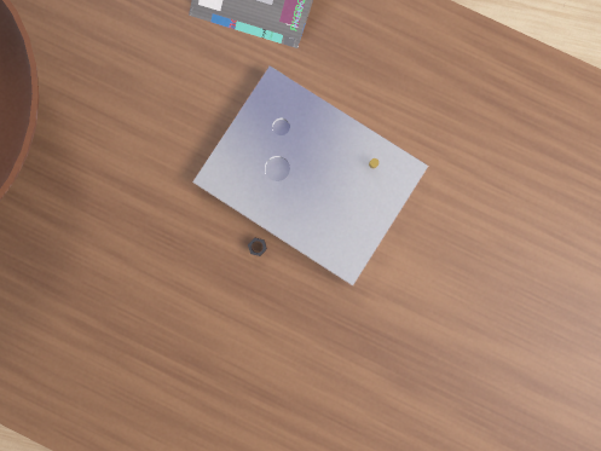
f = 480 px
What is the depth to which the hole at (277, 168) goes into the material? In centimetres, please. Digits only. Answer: 0.4
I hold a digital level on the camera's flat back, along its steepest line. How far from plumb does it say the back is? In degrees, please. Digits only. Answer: 88
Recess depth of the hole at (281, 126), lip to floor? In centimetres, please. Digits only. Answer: 0.4
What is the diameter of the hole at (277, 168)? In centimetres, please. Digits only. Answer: 1.4
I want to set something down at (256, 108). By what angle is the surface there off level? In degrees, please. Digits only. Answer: 0
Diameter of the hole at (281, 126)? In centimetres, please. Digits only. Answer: 1.0
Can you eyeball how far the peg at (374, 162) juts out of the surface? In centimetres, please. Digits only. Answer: 0.6
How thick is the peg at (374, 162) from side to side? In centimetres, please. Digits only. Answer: 0.5
